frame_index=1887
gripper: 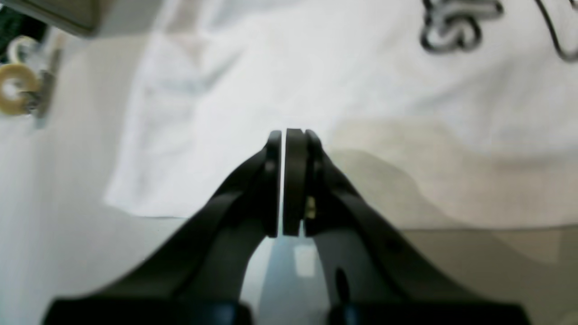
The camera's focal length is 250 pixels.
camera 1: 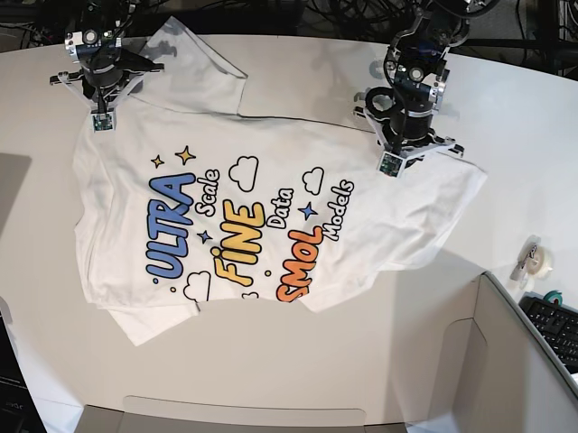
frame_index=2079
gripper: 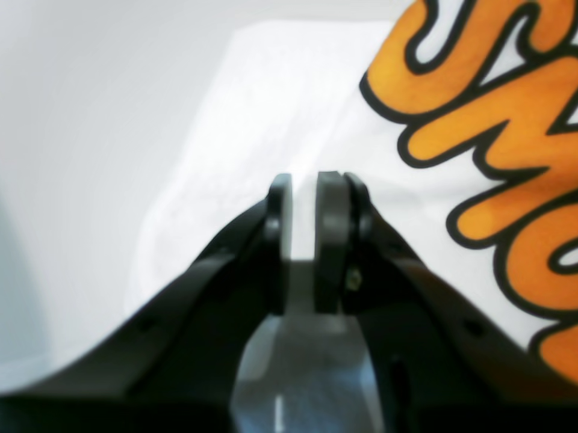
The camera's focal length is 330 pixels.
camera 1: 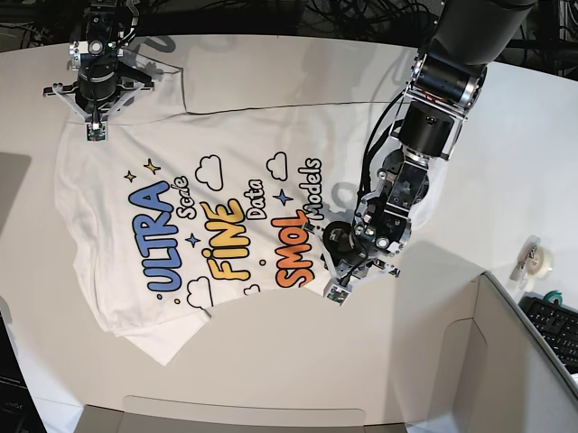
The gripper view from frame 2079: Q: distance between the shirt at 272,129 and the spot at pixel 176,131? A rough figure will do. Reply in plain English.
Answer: Best guess: 4 cm.
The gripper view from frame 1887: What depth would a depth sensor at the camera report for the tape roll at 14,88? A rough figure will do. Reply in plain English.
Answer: The camera is 26 cm from the tape roll at 14,88.
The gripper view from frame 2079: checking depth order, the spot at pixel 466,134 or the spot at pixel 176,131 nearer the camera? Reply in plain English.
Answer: The spot at pixel 466,134, by the look of it.
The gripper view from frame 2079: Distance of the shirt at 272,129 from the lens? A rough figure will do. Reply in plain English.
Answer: Its depth is about 14 cm.
